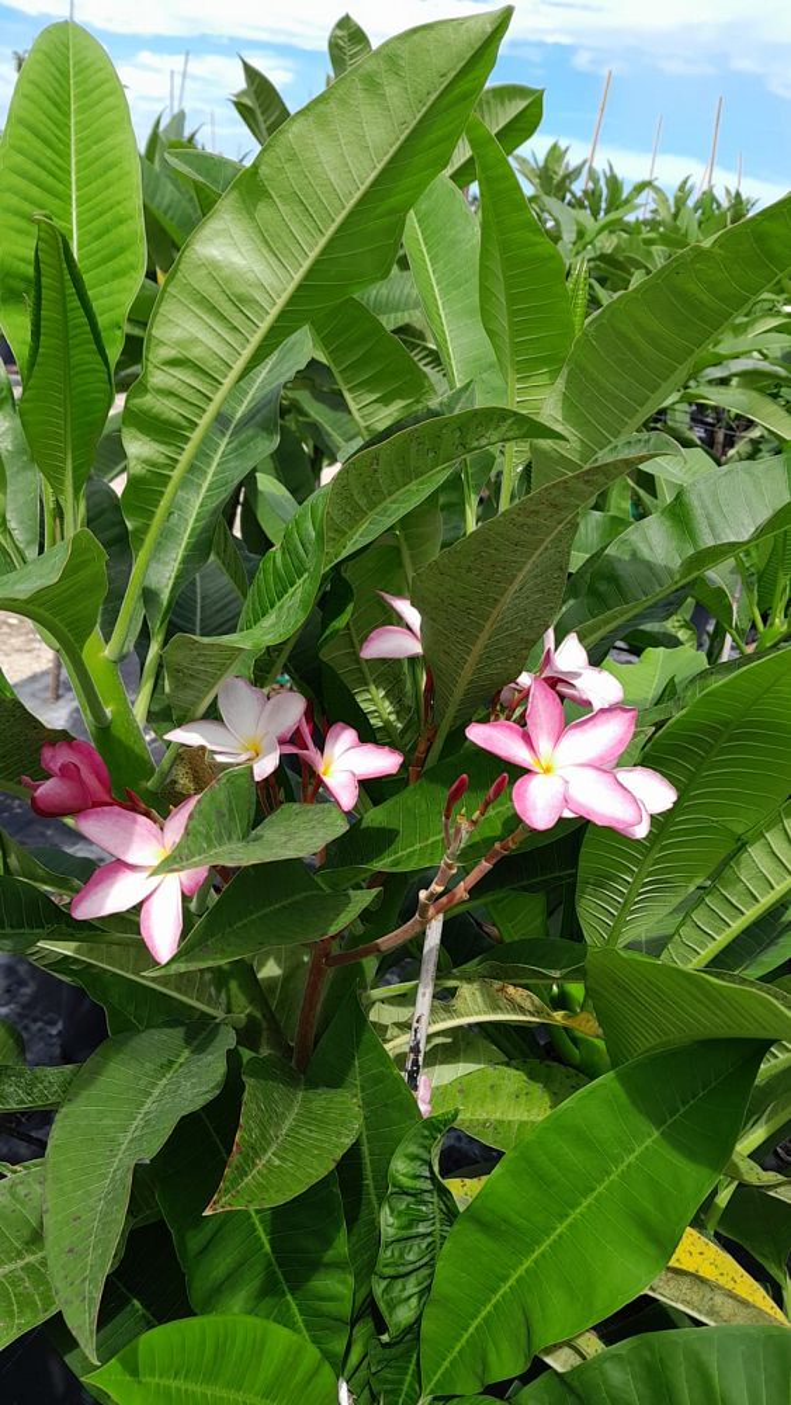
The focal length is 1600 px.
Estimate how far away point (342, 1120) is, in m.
0.79
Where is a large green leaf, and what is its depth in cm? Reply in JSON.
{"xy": [298, 238], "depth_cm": 75.2}
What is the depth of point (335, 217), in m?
0.75
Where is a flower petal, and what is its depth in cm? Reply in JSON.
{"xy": [113, 891], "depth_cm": 72.6}
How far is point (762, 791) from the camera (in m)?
0.81
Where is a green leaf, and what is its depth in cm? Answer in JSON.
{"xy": [582, 1211], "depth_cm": 77.3}
